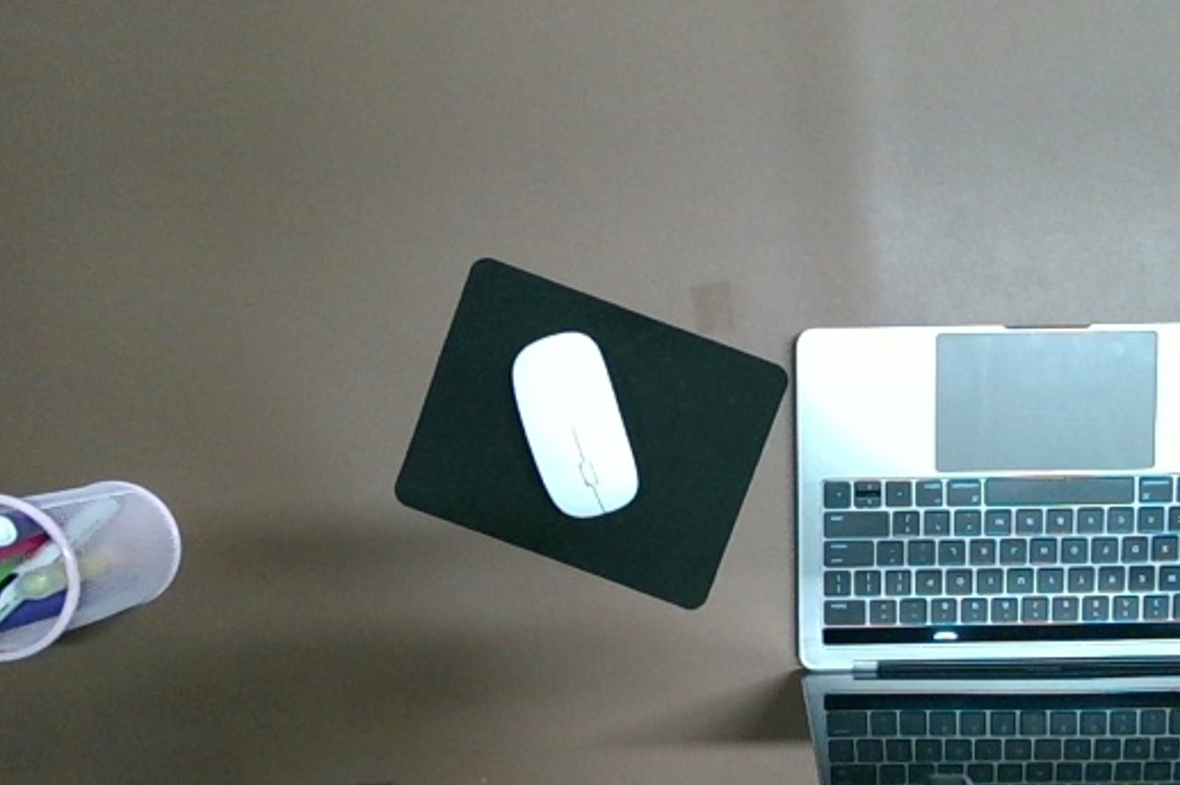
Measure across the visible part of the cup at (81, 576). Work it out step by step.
True size ~ 8.0 cm
Opposite edges: (73, 490), (86, 624)
Size in the image = sqrt((86 - 73)**2 + (624 - 490)**2) = 135 px
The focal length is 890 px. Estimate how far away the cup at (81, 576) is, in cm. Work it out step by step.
Distance = focal length * true size / size in the image = 890 * 8.0 / 135 = 52.7 cm
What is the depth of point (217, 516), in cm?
55.6
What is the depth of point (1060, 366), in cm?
53.2
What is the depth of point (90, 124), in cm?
53.6
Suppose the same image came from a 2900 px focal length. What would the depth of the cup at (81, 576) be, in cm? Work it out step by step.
Distance = focal length * true size / size in the image = 2900 * 8.0 / 135 = 171.9 cm
